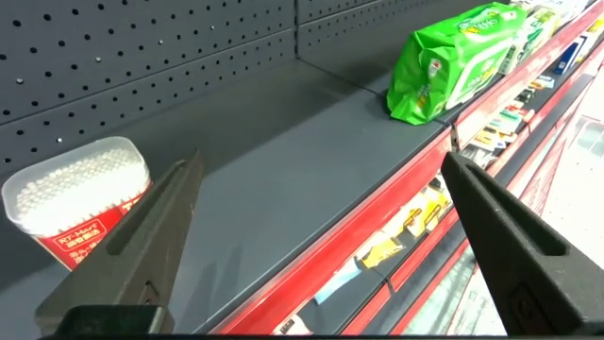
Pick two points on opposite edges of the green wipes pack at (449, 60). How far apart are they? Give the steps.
Actual size ≈ 21.3 cm
Opposite edges: (386, 97), (526, 16)
Size in pixels = sqrt((526 - 386)^2 + (97 - 16)^2) = 162 px
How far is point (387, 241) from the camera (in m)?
0.739
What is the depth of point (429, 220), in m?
0.769
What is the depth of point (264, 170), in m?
0.350
